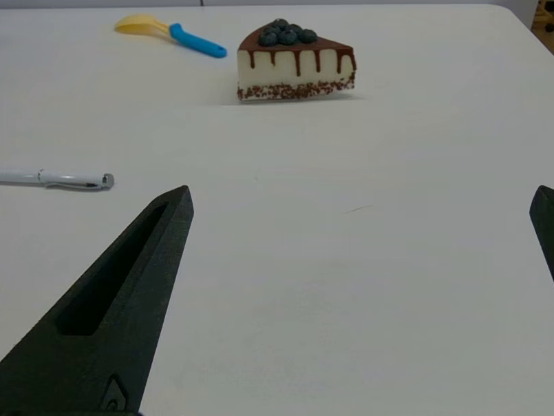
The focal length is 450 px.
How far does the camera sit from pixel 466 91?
442mm

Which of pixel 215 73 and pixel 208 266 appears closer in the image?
pixel 208 266

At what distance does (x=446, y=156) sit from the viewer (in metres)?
0.37

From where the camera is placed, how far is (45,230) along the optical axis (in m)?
0.34

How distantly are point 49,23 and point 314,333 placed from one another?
0.59 m

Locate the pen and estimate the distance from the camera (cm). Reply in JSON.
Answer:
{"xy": [13, 176], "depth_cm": 37.3}

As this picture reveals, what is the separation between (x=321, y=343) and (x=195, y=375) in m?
0.07

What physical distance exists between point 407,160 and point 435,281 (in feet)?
0.41

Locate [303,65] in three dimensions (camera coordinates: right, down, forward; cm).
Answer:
(2.6, -13.2, 41.7)

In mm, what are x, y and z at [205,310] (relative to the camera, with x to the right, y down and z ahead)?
(-43, 63, 277)

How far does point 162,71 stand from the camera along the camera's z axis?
506mm

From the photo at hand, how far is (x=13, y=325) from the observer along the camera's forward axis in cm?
28.0

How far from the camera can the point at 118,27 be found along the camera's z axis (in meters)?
0.58

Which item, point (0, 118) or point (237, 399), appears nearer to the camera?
point (237, 399)

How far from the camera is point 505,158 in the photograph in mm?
362

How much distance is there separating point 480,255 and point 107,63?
1.480 feet

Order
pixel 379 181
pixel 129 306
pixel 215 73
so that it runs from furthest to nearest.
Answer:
pixel 215 73 → pixel 379 181 → pixel 129 306

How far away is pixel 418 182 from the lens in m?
0.34
